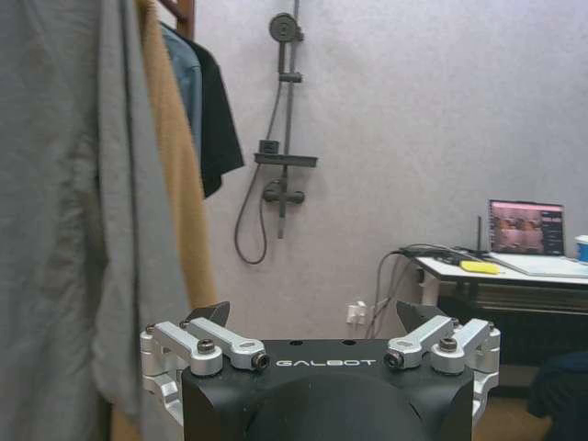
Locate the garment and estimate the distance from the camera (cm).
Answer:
(219, 119), 59.8 cm

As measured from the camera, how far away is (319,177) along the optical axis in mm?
1698

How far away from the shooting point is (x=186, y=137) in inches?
14.44

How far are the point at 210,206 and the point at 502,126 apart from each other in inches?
55.63

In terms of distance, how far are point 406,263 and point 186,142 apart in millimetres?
1515

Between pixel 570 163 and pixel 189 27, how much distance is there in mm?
1768

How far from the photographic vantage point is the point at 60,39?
293mm

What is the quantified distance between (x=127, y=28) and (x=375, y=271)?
5.205 feet

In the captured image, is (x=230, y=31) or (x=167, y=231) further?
(x=230, y=31)

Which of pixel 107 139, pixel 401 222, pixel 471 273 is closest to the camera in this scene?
pixel 107 139

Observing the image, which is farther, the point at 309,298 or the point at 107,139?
the point at 309,298

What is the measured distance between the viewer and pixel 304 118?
5.469ft

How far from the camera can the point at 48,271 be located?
0.30 metres

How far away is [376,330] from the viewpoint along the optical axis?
1.76 metres

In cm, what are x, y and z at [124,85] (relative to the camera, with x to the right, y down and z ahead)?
(-14.5, -11.9, 30.5)

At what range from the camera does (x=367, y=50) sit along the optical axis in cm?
163.1

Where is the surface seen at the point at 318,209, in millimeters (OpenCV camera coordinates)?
(108, -75, 1716)

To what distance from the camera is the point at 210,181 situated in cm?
60.2
